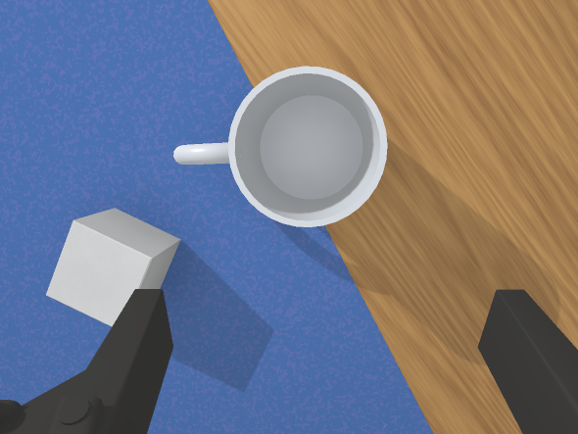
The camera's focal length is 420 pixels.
Which has the larger distance to the camera, the cube located at (110, 263) or pixel (352, 378)? Return JSON.
Answer:
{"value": "pixel (352, 378)"}
What's the range from the camera to the mug located at (302, 147) in mm? Return JSON.
Answer:
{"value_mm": 262}
How far does pixel (133, 47) lie from the point of view of this shot in mm? Return JSON.
Answer:
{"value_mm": 264}
Report the depth value at pixel (350, 211). Answer in mm. Return JSON.
Answer:
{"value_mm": 189}
What depth does the camera see pixel (264, 256) at in mm? Return JSON.
Answer:
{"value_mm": 280}
Looking at this photo, what's the depth of pixel (511, 236) in mm? Return JSON.
Answer:
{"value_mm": 266}
Estimate depth: pixel (301, 301). Answer in mm. Return JSON.
Answer:
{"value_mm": 284}
